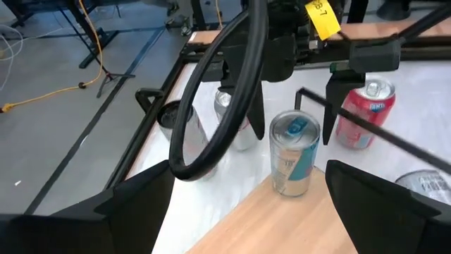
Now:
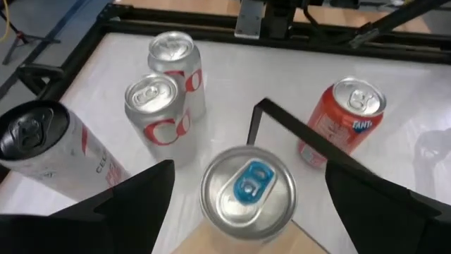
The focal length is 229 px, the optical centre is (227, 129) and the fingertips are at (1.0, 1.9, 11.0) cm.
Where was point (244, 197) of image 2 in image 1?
[292, 131]
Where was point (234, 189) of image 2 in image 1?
[287, 129]
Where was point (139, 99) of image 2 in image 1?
[223, 99]
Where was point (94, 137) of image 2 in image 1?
[200, 124]
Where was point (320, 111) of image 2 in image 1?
[347, 101]
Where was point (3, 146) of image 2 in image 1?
[161, 121]
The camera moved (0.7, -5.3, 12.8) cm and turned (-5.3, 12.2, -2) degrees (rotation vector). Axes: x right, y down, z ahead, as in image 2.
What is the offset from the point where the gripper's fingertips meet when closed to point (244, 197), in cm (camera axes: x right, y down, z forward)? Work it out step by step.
In image 1: (292, 131)
Lens distortion: small
With the camera's turn undone = (292, 131) rotated by (5.3, -12.2, 2) degrees = (242, 111)
Parallax in y = 111 − 197 = -86 px
Pixels from centre = 111 − 129 = -18 px
Depth = (focal length × move down − pixels from centre × move ahead) / parallax = (229 × (-5.3) − (-18) × 12.8) / (-86) = (-1213.7 − (-230.4)) / (-86) = -983.3 / (-86) = 11.4 cm
Right of the camera = (x − centre x) × depth / focal length = (244 − 227) × 11.4 / 229 = 0.8 cm
Down from the camera = (y − centre y) × depth / focal length = (197 − 129) × 11.4 / 229 = 3.4 cm
Offset = (right, down, depth) − fingertips = (0.8, 3.4, 11.4) − (1.0, 1.9, 11.0) = (-0.2, 1.5, 0.4) cm
Is that point where the fingertips would close? maybe
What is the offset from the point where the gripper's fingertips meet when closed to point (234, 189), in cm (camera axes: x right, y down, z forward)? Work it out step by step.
In image 1: (287, 129)
Lens distortion: small
With the camera's turn undone = (287, 129) rotated by (5.3, -12.2, 2) degrees = (237, 109)
Parallax in y = 109 − 189 = -80 px
Pixels from centre = 109 − 129 = -20 px
Depth = (focal length × move down − pixels from centre × move ahead) / parallax = (229 × (-5.3) − (-20) × 12.8) / (-80) = (-1213.7 − (-256)) / (-80) = -957.7 / (-80) = 12.0 cm
Right of the camera = (x − centre x) × depth / focal length = (234 − 227) × 12.0 / 229 = 0.4 cm
Down from the camera = (y − centre y) × depth / focal length = (189 − 129) × 12.0 / 229 = 3.1 cm
Offset = (right, down, depth) − fingertips = (0.4, 3.1, 12.0) − (1.0, 1.9, 11.0) = (-0.6, 1.2, 1.0) cm
Is that point where the fingertips would close? maybe
